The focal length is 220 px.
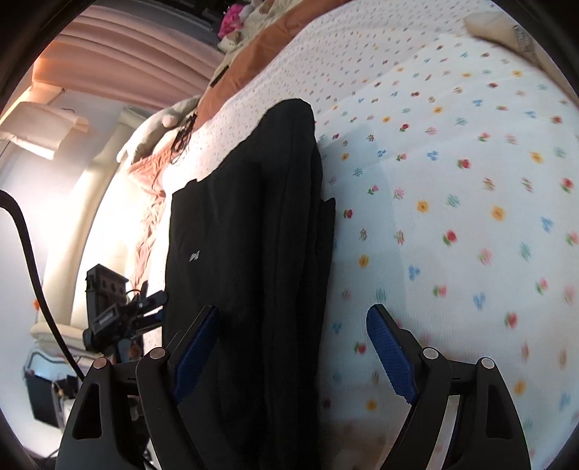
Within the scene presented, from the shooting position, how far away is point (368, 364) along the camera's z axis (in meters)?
0.11

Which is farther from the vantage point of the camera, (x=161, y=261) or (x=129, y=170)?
(x=129, y=170)

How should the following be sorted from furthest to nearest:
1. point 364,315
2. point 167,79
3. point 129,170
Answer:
point 167,79 > point 129,170 > point 364,315

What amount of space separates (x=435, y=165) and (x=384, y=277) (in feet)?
0.25

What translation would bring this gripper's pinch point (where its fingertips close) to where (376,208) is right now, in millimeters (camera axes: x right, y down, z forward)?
(53, -63, 4)

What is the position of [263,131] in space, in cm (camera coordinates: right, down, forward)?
(-2.2, -9.5, 16.1)

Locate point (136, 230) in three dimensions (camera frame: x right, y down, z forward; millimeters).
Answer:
(-898, -117, 1068)

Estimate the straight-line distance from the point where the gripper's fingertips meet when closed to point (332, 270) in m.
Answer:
0.04

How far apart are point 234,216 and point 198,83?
1.67m

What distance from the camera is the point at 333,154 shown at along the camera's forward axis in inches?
6.90

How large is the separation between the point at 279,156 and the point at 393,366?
5.29 inches

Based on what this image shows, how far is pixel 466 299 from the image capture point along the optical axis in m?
0.08

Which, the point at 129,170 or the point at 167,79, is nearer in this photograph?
the point at 129,170

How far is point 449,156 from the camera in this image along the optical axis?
99 mm

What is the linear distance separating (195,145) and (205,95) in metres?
0.23

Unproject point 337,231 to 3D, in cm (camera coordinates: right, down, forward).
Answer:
(3.2, -1.3, 15.2)

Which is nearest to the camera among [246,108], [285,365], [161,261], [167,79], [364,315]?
[285,365]

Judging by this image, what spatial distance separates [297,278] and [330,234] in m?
0.05

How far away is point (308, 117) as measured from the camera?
0.15 m

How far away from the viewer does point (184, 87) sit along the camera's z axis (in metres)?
1.16

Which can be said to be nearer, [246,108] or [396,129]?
[396,129]

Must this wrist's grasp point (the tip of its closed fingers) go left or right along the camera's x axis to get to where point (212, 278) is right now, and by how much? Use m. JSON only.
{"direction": "left", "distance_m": 0.051}

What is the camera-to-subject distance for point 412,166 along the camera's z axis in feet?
0.39

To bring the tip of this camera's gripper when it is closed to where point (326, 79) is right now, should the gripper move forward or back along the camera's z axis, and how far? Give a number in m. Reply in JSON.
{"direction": "forward", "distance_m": 0.090}

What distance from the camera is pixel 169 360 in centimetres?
6.7

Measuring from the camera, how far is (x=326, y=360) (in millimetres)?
129
